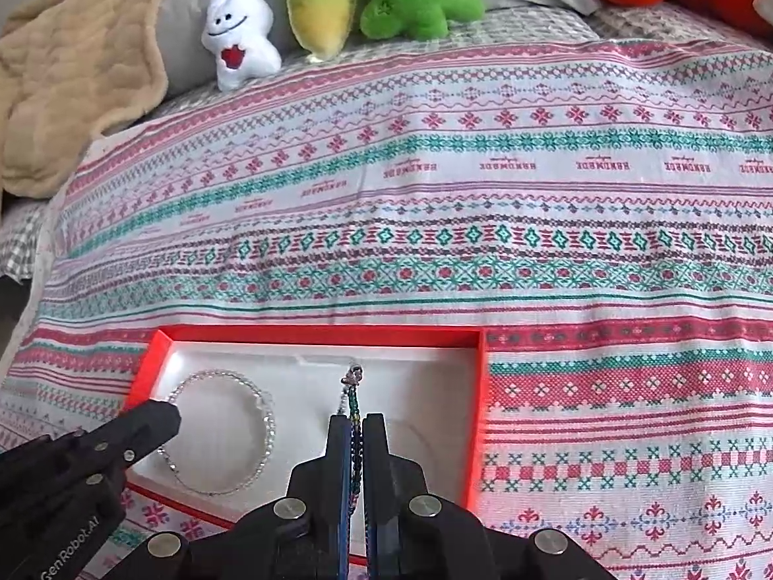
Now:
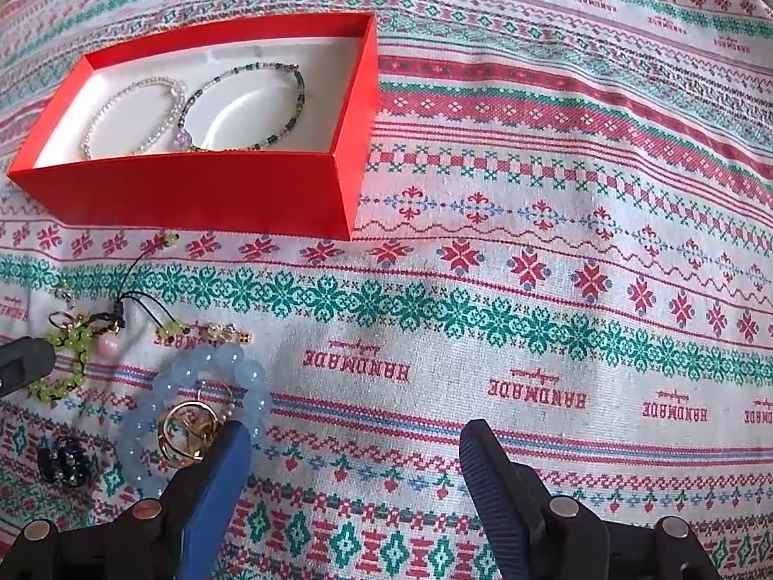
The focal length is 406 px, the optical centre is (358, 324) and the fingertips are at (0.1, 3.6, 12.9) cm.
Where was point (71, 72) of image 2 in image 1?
[151, 331]
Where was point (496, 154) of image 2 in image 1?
[614, 454]
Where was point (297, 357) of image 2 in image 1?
out of view
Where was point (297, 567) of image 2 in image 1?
out of view
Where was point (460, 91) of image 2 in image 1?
[575, 365]
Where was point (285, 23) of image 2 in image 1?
[383, 333]
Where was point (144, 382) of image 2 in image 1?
out of view
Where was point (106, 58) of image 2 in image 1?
[185, 334]
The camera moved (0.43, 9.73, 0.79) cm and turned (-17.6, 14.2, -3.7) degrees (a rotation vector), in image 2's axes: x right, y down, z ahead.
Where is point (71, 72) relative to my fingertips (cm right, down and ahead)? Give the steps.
Match in image 1: (151, 331)
Lens distortion: too large to triangulate
Depth by eye ≈ 16.1 cm
Right of the camera ≈ -17.2 cm
Down from the camera ≈ -15.1 cm
From the fingertips = (right, down, depth) - fingertips = (-17.2, -15.1, 16.1) - (0.1, 3.6, 12.9) = (-17.3, -18.7, 3.2) cm
Would the fingertips close on that exact spot? no
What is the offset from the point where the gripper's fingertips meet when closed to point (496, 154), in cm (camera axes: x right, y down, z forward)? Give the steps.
Match in image 1: (614, 454)
Lens distortion: too large to triangulate
Depth by eye ≈ 18.1 cm
Right of the camera ≈ 6.9 cm
Down from the camera ≈ -8.4 cm
From the fingertips = (right, down, depth) - fingertips = (6.9, -8.4, 18.1) - (0.1, 3.6, 12.9) = (6.8, -12.0, 5.2) cm
Would the fingertips close on that exact spot? no
